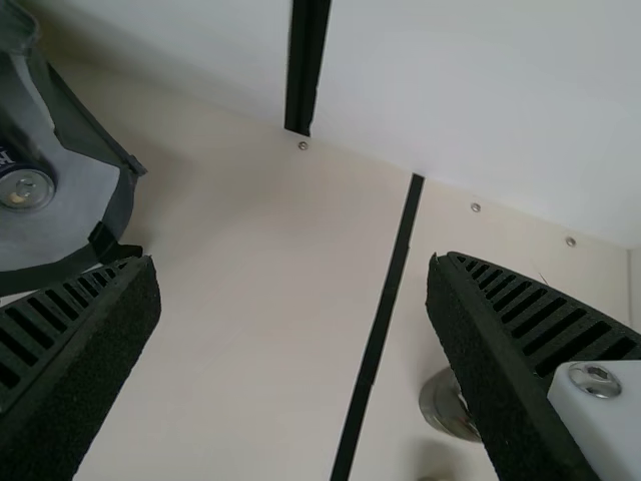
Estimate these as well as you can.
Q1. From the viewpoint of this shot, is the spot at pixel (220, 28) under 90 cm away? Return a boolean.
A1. true

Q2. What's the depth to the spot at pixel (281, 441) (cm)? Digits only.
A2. 39.4

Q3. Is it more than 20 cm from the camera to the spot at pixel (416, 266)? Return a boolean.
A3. true

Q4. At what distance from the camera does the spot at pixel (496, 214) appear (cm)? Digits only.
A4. 54.4

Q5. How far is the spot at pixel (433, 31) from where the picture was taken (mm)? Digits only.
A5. 373

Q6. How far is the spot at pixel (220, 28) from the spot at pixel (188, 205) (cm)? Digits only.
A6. 21.1

